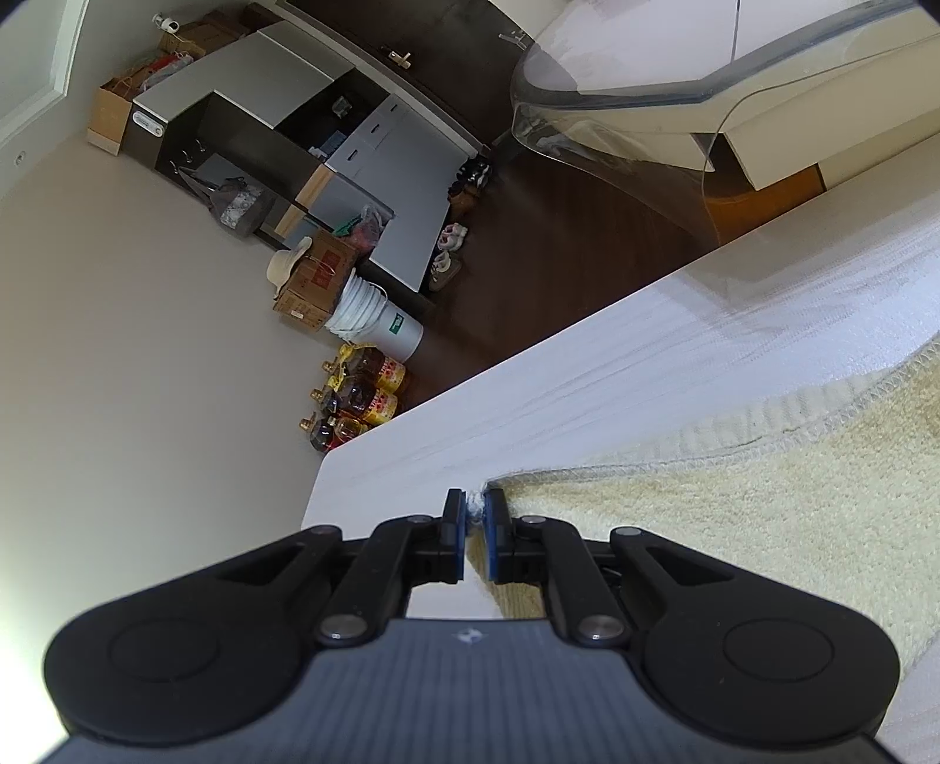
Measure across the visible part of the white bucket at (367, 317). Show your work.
True size ≈ 42.3 cm
Opposite edges: (339, 301), (418, 343)
Apparent size = sqrt((418 - 339)^2 + (343 - 301)^2) = 89 px
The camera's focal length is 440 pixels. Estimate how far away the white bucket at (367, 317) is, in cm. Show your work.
Depth = focal length * true size / apparent size = 440 * 42.3 / 89 = 209.1 cm
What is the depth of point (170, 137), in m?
1.49
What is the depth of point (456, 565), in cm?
9.5
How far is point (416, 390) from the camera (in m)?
1.88
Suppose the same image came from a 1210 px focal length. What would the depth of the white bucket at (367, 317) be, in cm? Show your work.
Depth = focal length * true size / apparent size = 1210 * 42.3 / 89 = 575.1 cm
